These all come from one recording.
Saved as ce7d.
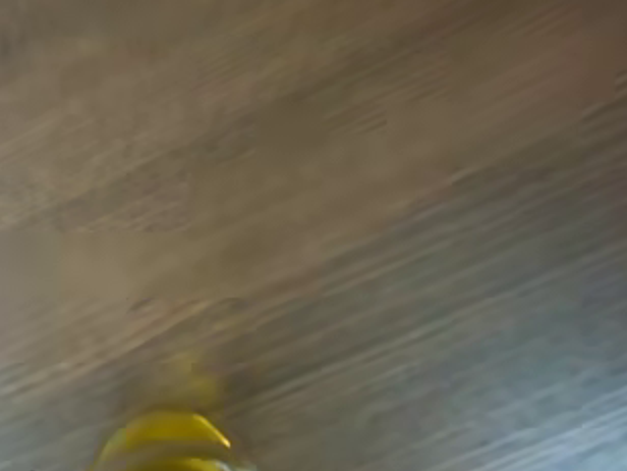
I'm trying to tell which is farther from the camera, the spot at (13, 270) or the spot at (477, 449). spot at (477, 449)
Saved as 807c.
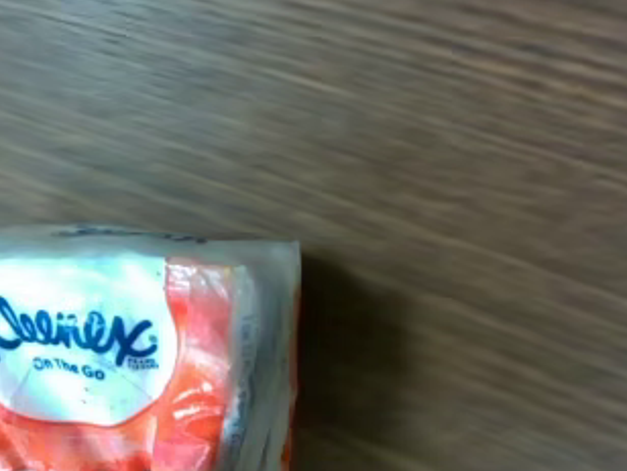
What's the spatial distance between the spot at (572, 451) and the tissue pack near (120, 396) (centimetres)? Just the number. 6.2
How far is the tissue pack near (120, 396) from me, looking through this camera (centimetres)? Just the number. 8.7
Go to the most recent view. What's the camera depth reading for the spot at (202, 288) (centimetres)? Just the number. 8.4
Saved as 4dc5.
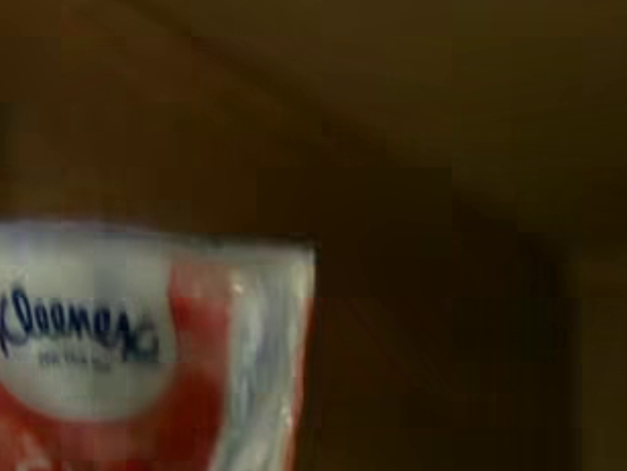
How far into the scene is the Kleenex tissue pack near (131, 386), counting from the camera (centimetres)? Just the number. 8.7
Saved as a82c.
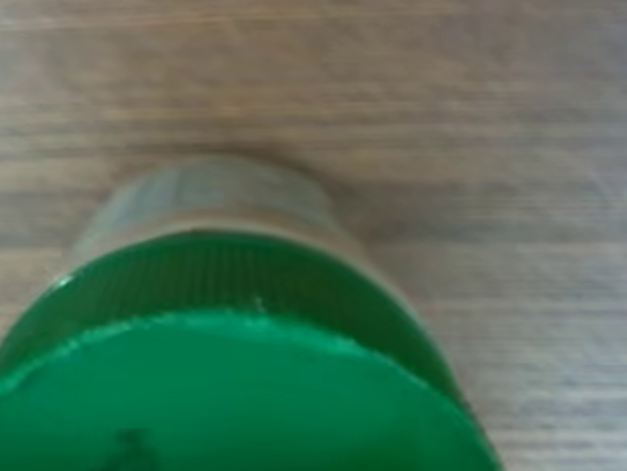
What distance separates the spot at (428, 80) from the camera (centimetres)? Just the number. 14.0
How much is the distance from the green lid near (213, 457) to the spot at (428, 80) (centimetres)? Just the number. 9.6
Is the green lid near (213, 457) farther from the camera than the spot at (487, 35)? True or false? false
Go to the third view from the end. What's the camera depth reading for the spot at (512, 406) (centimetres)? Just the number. 9.7
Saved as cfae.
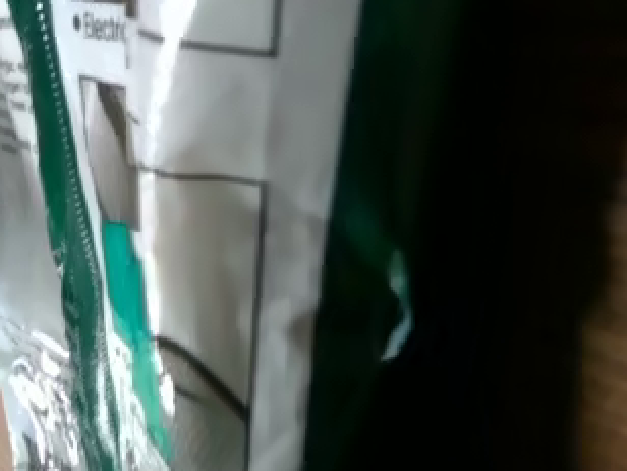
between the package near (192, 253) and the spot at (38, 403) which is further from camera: spot at (38, 403)
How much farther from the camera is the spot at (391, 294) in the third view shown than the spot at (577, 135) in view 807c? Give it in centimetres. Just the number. 45.4
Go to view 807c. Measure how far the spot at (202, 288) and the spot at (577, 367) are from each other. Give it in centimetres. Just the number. 5.1
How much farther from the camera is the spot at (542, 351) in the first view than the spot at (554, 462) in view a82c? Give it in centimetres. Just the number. 5.9
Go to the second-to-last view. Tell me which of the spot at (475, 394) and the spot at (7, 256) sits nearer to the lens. spot at (7, 256)
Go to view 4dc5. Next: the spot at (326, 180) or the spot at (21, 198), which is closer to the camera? spot at (21, 198)
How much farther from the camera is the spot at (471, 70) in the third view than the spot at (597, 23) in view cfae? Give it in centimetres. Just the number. 42.9
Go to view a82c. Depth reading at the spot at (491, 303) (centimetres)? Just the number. 15.6
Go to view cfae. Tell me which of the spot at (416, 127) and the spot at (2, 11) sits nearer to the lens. spot at (416, 127)
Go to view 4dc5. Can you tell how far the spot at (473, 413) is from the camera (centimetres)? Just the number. 59.6
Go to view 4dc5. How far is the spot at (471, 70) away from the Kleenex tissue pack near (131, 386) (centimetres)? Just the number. 43.4
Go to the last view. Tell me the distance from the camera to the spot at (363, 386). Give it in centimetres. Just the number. 6.2
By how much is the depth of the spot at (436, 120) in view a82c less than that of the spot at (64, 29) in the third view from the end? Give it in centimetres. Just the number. 22.6
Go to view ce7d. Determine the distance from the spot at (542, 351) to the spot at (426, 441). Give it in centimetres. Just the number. 4.8
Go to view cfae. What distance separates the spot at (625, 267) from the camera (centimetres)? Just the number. 5.6
